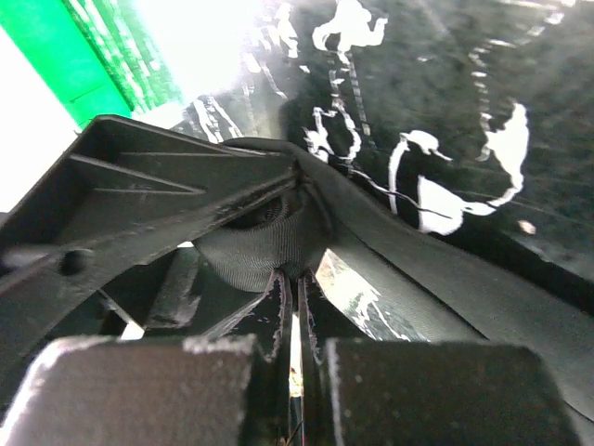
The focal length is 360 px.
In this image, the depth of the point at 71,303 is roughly 10.8 cm.
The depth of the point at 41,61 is 35.8 cm.
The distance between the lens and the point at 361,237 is 13.2 cm.
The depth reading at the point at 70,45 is 37.1 cm.
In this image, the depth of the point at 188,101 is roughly 21.8 cm.
